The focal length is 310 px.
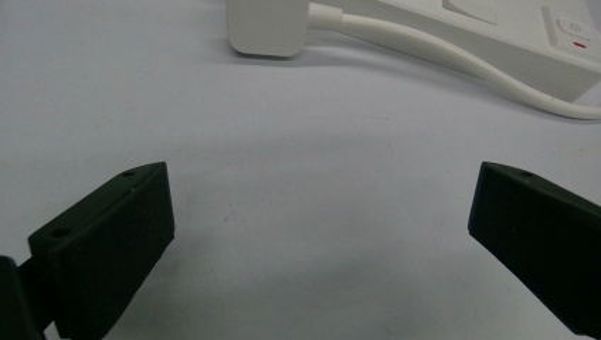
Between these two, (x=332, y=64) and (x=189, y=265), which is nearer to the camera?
(x=189, y=265)

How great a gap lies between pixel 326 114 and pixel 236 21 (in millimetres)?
58

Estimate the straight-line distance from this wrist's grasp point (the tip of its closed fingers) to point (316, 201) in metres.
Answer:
0.008

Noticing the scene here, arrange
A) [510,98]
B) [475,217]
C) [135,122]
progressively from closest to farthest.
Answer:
[475,217]
[135,122]
[510,98]

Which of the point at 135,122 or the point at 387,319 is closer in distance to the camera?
the point at 387,319

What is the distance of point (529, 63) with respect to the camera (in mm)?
158

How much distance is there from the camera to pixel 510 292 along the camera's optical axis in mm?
114

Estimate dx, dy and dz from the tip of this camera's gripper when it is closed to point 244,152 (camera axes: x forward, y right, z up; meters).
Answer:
(0.012, -0.032, 0.015)

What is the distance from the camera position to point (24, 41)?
0.133 m

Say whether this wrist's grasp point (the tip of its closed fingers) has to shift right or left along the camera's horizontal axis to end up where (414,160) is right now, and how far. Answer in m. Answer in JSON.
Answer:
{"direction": "right", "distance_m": 0.041}

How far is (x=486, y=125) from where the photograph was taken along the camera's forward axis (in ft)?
0.510

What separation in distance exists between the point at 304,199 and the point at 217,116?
0.169 ft

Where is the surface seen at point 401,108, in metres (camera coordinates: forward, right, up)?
(0.152, 0.050, 0.031)

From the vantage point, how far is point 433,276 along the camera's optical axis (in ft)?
0.369

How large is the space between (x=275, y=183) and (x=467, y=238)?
7.9 centimetres

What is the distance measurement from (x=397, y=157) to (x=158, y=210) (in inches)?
3.91

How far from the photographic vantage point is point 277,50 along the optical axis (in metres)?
0.147

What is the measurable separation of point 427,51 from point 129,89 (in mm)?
144

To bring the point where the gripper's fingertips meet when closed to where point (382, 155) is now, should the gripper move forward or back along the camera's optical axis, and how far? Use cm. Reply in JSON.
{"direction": "forward", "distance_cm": 2.2}

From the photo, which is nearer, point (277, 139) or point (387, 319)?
point (387, 319)

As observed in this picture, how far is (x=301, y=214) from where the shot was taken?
0.116 meters

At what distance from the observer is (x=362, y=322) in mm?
101

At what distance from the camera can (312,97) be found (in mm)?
146

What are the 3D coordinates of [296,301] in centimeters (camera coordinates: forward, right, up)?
(10.1, -0.1, -4.3)

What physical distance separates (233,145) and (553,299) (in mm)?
110

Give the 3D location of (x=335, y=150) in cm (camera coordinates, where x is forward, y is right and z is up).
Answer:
(13.3, 1.5, 0.8)

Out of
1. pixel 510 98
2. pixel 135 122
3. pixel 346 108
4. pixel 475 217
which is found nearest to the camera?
pixel 475 217
